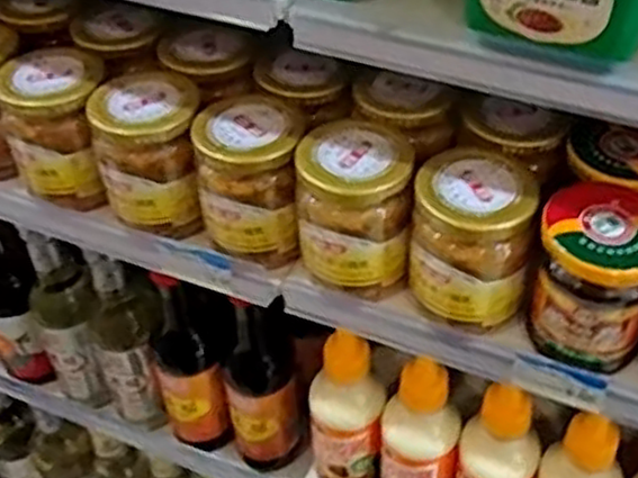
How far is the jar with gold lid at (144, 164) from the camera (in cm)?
49.7
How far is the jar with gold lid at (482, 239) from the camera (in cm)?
44.0
